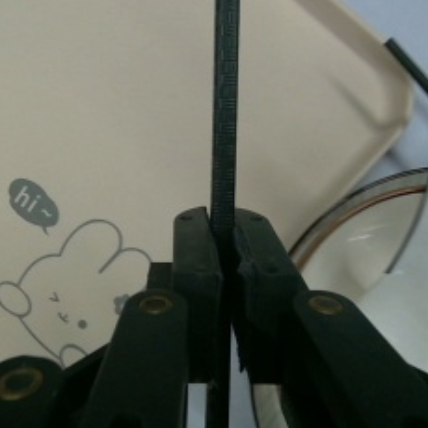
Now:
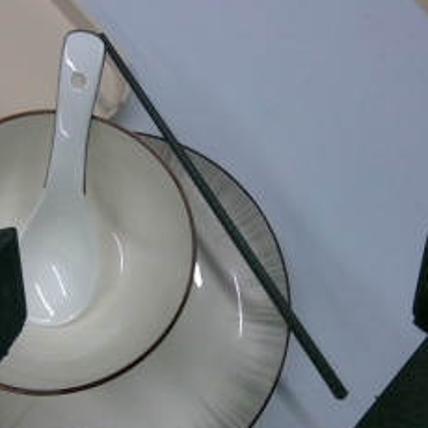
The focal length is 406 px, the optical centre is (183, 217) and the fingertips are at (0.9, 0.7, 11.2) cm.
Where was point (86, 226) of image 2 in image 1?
out of view
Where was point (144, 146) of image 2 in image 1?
out of view
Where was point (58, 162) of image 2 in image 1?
[417, 250]
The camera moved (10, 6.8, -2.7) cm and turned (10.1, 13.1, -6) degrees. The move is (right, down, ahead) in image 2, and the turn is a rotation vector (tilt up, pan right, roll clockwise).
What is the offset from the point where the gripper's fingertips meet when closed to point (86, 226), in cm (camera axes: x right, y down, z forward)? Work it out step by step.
Match in image 1: out of view, so can't triangulate
Depth by eye: about 19.5 cm
Right of the camera = (x - centre x) * depth / focal length = (86 - 183) * 19.5 / 406 = -4.7 cm
Down from the camera = (y - centre y) * depth / focal length = (226 - 217) * 19.5 / 406 = 0.4 cm
From the fingertips = (right, down, depth) - fingertips = (-4.7, 0.4, 19.5) - (0.9, 0.7, 11.2) = (-5.6, -0.3, 8.3) cm
Is that point where the fingertips would close? no
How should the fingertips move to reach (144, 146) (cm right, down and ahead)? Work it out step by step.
Match in image 1: out of view, so can't triangulate
Depth by eye: about 17.7 cm
Right of the camera = (x - centre x) * depth / focal length = (144 - 183) * 17.7 / 406 = -1.7 cm
Down from the camera = (y - centre y) * depth / focal length = (146 - 217) * 17.7 / 406 = -3.1 cm
From the fingertips = (right, down, depth) - fingertips = (-1.7, -3.1, 17.7) - (0.9, 0.7, 11.2) = (-2.6, -3.8, 6.5) cm
Is that point where the fingertips would close? no
